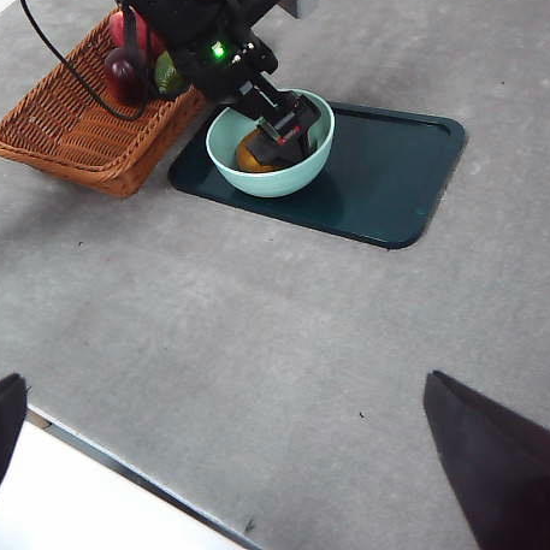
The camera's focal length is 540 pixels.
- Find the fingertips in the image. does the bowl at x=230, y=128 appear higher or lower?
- The bowl at x=230, y=128 is higher in the image.
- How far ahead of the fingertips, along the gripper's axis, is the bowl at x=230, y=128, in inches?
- 17.1 in.
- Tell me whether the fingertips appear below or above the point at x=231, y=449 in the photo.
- In the photo, the fingertips are above the point at x=231, y=449.
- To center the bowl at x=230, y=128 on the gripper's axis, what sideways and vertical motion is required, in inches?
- Move the gripper 0.2 in to the right and 0.0 in up.
